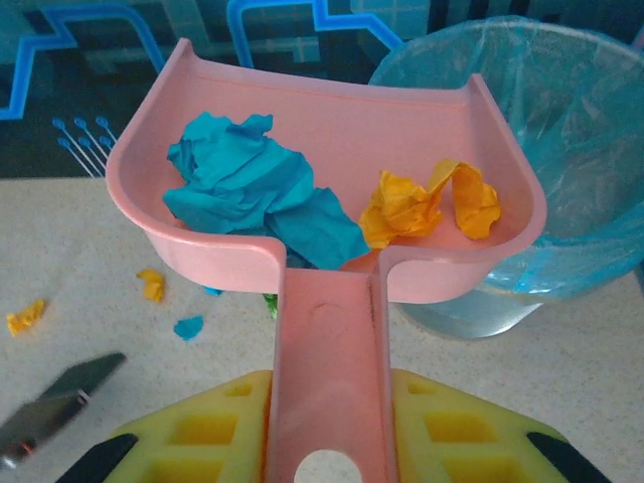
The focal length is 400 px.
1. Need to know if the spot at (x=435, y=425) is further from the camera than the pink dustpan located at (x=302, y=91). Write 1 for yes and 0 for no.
0
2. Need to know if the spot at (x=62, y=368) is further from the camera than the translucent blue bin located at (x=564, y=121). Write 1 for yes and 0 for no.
1
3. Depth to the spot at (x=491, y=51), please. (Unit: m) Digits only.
0.394
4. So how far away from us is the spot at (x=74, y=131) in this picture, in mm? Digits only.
624
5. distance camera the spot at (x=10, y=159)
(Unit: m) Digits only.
0.690
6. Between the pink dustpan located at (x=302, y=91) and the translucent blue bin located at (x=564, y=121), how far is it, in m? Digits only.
0.334
